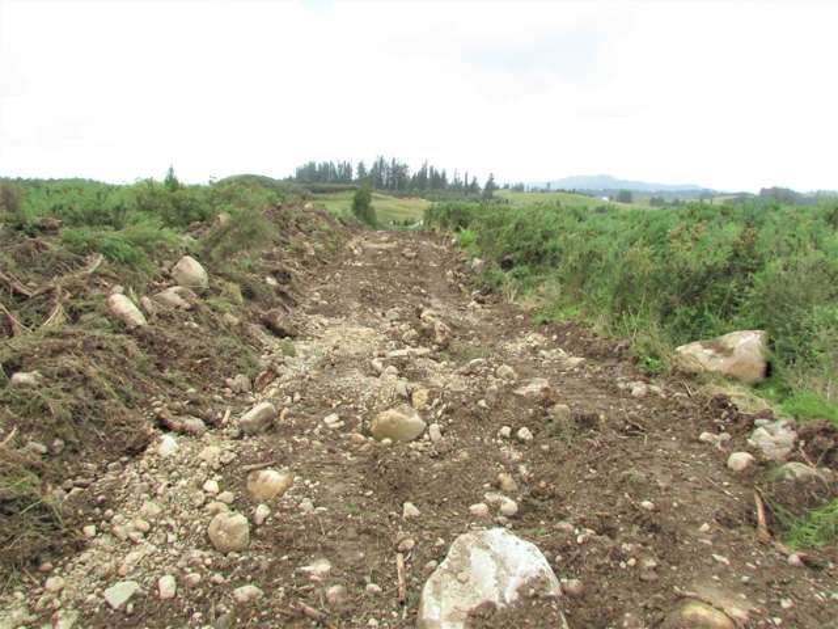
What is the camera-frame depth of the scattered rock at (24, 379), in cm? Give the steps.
Edge pixels: (9, 378), (42, 378)
Actual size across the line of sight ≈ 20.6 cm
Size in pixels = 42 − 9 = 33 px
Focal length ≈ 500 px
Depth = focal length × actual size ÷ size in pixels = 500 × 20.6 ÷ 33 = 312.1 cm
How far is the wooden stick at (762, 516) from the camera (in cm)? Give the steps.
Edge pixels: (755, 491), (766, 541)
Actual size across the line of sight ≈ 27.4 cm
Size in pixels = √((766 − 755)² + (541 − 491)²) = 51 px
Depth = focal length × actual size ÷ size in pixels = 500 × 27.4 ÷ 51 = 268.6 cm
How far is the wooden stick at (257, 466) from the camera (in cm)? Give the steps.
Edge pixels: (240, 469), (274, 462)
Actual size across the line of sight ≈ 21.5 cm
Size in pixels = √((274 − 240)² + (469 − 462)²) = 35 px
Depth = focal length × actual size ÷ size in pixels = 500 × 21.5 ÷ 35 = 307.1 cm
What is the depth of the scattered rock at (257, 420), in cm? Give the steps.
Edge pixels: (240, 432), (275, 405)
Actual size across the line of sight ≈ 31.4 cm
Size in pixels = √((275 − 240)² + (432 − 405)²) = 44 px
Depth = focal length × actual size ÷ size in pixels = 500 × 31.4 ÷ 44 = 356.8 cm
